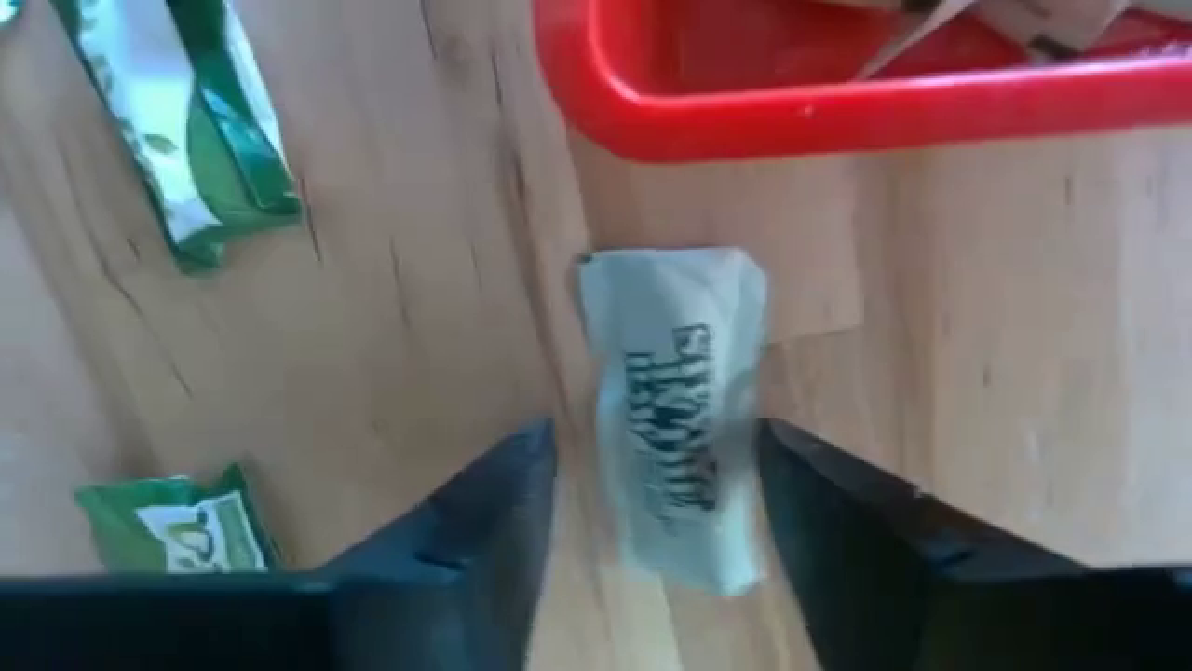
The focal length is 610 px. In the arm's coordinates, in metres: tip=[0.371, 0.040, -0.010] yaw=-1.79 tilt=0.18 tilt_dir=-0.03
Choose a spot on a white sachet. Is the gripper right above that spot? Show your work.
White sachet: pixel (675, 414)
Going straight down, the gripper lands at: (663, 441)
Gap right in the picture ≈ 0.002 m
Gap up in the picture ≈ 0.006 m
Picture right, in the arm's axes = (cos(yaw), sin(yaw)) = (cos(-1.79), sin(-1.79)) = (-0.217, -0.976)
Picture up, in the arm's axes = (-sin(yaw), cos(yaw)) = (0.976, -0.217)
Move = gap right · picture right + gap up · picture up = 0.002 · (-0.217, -0.976) + 0.006 · (0.976, -0.217) = (0.005, -0.003) m
Target = tip + move = (0.371, 0.040) + (0.005, -0.003) = (0.376, 0.037) m
Distance to move = √(0.005² + (-0.003)²) = 0.006 m
Lined up (within 0.02 m)? 0.006 < 0.02, so yes
